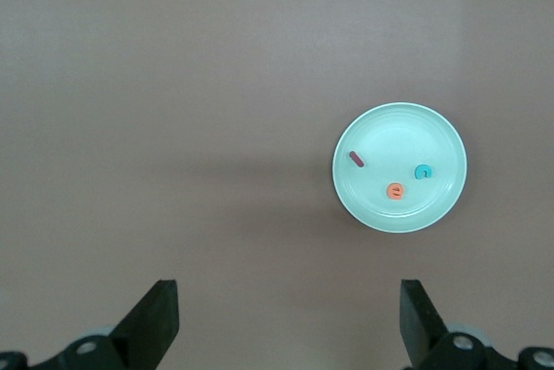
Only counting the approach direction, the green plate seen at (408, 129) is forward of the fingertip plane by 411 mm.
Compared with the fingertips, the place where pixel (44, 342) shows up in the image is lower.
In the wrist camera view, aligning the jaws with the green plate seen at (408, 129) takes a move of 153 mm right and 50 mm up.
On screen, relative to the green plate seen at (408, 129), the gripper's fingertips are lower.
